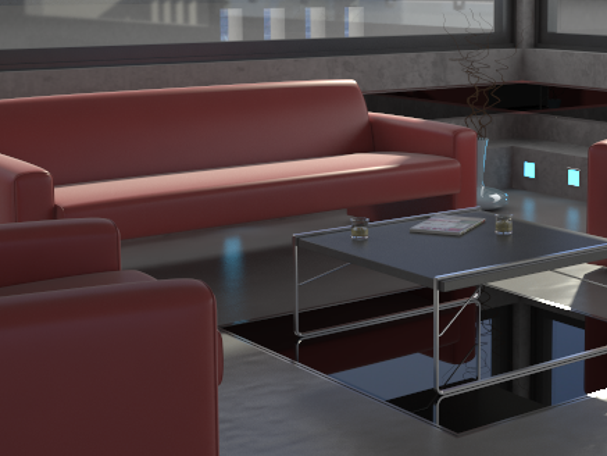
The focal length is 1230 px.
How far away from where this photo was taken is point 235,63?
25.2 feet

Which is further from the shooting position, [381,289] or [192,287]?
[381,289]

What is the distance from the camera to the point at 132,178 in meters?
6.18

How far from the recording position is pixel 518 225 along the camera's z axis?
527cm

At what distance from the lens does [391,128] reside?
7100 millimetres

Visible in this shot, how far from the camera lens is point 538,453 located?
3887 mm

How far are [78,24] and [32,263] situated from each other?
3.38m

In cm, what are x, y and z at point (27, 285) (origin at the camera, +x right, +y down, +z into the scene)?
(-87, 18, 409)

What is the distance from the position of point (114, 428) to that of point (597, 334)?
8.25ft

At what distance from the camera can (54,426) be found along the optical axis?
127 inches

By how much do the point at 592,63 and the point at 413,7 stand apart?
1317mm

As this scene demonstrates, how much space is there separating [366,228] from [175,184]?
3.88ft

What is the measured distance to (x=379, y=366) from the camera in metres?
4.81

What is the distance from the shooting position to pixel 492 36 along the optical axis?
892 cm

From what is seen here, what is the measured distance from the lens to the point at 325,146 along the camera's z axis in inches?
278

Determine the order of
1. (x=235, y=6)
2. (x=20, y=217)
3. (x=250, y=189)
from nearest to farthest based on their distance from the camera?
(x=20, y=217)
(x=250, y=189)
(x=235, y=6)

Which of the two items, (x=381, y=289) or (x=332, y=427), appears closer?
(x=332, y=427)

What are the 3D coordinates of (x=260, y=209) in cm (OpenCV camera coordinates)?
(-20, -9, 594)

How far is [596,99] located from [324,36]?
1.95 m

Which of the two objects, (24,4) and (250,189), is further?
(24,4)

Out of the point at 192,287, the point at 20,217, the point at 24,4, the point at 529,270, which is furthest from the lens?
the point at 24,4

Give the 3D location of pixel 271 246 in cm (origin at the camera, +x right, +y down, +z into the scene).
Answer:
(-17, 10, 694)

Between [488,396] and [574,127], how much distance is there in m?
4.58
